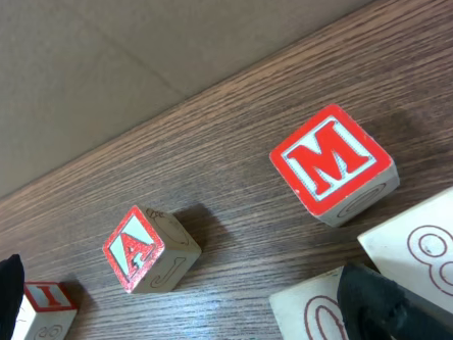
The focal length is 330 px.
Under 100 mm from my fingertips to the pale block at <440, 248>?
Yes

